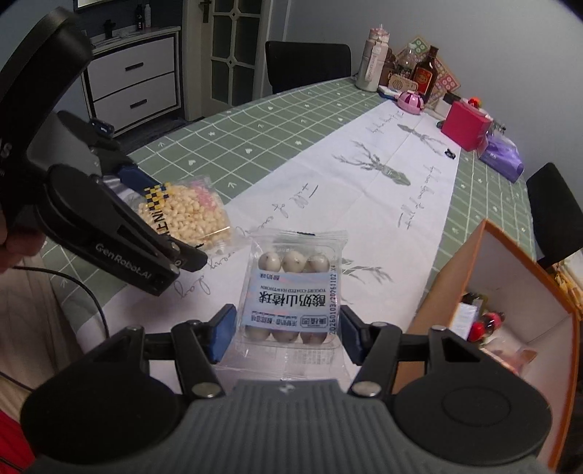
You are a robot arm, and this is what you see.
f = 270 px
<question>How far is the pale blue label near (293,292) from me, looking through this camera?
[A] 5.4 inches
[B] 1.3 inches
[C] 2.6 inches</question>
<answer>A</answer>
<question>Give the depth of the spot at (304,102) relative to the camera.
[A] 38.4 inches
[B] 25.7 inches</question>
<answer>B</answer>
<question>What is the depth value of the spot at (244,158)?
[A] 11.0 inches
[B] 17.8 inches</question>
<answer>B</answer>
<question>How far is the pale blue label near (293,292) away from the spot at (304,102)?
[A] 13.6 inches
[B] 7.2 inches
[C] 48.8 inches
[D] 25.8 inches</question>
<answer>D</answer>
